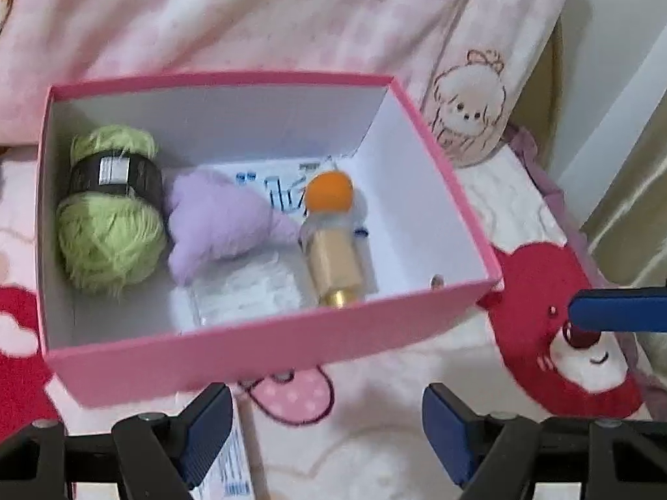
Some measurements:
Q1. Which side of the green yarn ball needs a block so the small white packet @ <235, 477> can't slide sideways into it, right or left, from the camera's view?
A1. right

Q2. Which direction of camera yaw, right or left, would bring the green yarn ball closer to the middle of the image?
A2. left

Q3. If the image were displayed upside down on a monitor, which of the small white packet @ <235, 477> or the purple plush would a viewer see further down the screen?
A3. the purple plush

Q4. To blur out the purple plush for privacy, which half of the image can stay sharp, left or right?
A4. right

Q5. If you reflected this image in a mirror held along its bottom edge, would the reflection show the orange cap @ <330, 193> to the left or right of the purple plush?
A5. right

